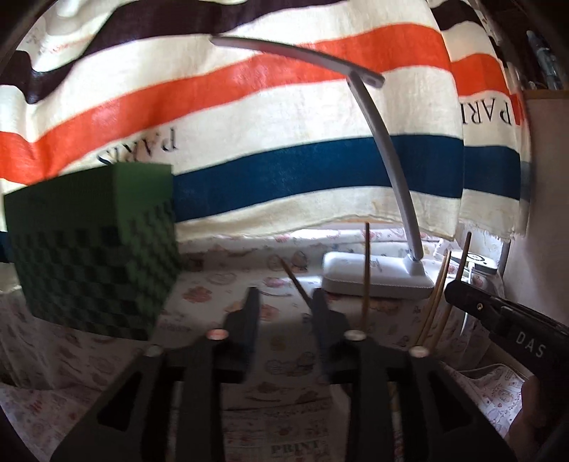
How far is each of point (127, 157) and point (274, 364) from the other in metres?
0.306

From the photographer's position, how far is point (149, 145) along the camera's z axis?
23.0 cm

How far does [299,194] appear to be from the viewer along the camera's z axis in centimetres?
26.9

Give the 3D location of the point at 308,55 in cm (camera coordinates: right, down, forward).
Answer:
(2.9, -20.5, 18.1)

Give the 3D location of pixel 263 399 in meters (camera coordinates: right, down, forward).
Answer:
(-0.023, 0.191, 0.204)

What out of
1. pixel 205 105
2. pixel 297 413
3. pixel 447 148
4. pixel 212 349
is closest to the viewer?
pixel 212 349

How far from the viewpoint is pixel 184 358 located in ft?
0.202

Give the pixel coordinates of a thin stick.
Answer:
(294,280)

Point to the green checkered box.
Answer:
(95, 256)

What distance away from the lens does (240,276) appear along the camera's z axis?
0.253 m

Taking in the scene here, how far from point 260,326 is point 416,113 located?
0.841 feet

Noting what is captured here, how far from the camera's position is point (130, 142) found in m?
0.220

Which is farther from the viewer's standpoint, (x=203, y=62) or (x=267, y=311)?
(x=203, y=62)

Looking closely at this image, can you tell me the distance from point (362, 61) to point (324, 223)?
21.9 centimetres

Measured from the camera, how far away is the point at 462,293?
12.0 cm

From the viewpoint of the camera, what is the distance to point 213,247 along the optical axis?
0.858 ft

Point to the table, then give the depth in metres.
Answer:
(277, 395), 0.205 metres

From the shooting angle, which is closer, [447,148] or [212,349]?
[212,349]

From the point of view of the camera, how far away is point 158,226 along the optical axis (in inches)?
6.94

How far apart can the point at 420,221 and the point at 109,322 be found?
317 mm
